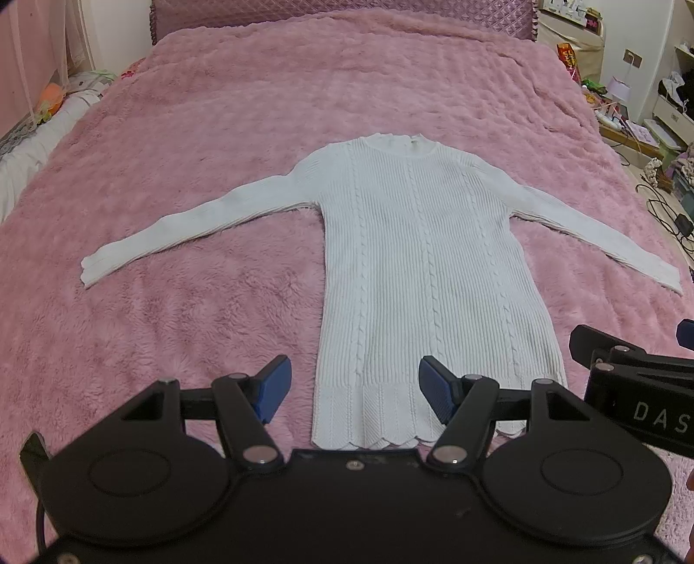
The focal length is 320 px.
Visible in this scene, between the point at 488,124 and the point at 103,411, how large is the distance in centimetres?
101.4

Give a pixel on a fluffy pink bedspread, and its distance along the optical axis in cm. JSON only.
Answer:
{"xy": [217, 143], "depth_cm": 65.0}

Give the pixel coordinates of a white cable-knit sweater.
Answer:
(422, 277)

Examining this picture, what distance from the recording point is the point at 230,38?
37.91 inches

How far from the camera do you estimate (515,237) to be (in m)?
0.518

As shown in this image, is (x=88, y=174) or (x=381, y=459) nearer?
(x=381, y=459)

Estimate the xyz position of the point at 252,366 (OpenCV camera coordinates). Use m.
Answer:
(-0.129, 0.103, 0.379)

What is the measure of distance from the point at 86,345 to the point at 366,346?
1.383ft

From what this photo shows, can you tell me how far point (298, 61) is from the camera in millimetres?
951

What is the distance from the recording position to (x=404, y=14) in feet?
3.528

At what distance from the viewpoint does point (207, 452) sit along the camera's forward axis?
0.057 meters

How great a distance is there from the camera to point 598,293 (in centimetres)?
45.8

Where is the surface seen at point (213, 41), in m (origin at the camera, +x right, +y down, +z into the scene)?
(-0.587, -0.995, 0.954)

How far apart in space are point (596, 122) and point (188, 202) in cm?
127.3

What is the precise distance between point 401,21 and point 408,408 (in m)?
1.480

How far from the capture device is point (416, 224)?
0.513m

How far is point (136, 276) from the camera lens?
1.422 feet

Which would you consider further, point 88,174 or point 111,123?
point 111,123

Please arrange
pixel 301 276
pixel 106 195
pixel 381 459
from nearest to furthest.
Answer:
pixel 381 459 → pixel 301 276 → pixel 106 195
